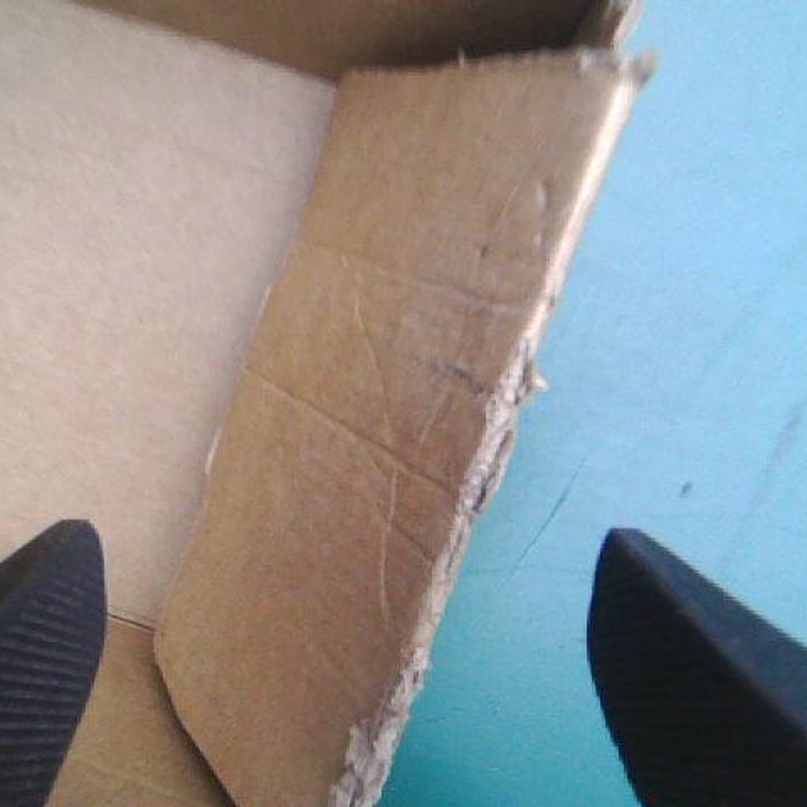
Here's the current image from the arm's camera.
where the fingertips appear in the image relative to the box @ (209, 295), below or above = below
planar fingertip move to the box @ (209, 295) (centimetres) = left 4.1 / up 0.4
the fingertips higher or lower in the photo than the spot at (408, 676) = higher
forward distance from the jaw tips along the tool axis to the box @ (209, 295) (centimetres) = 13.9
